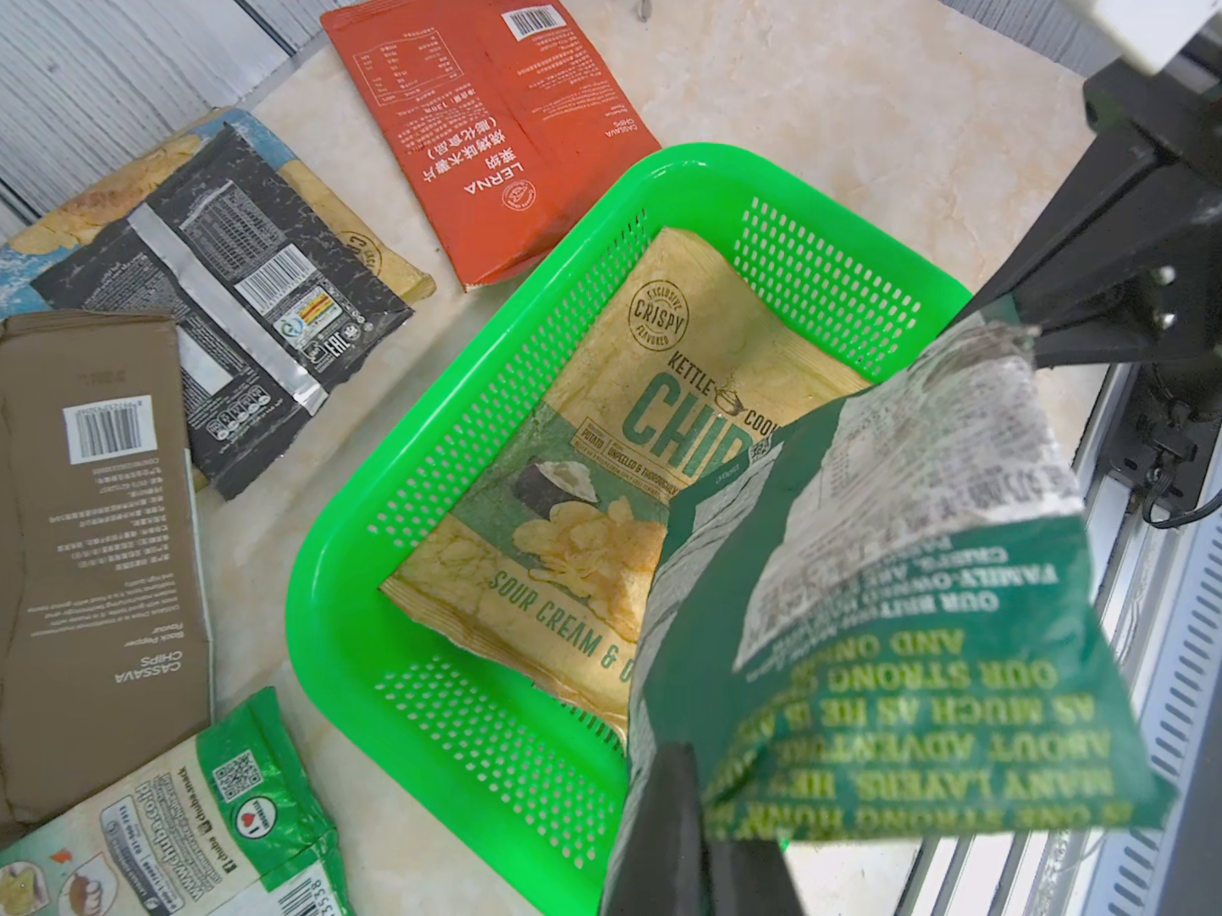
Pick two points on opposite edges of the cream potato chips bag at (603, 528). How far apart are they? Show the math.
True size ≈ 28.0 cm
Edge pixels: (499, 661), (772, 314)
Size in the image = sqrt((772 - 499)^2 + (661 - 314)^2) = 442 px
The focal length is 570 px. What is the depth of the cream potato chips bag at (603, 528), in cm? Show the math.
Depth = focal length * true size / size in the image = 570 * 28.0 / 442 = 36.1 cm
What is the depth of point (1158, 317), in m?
0.18
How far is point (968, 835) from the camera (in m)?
0.06
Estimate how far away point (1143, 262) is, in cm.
15.9
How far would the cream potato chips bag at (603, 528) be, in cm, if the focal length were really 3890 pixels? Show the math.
Depth = focal length * true size / size in the image = 3890 * 28.0 / 442 = 246.4 cm
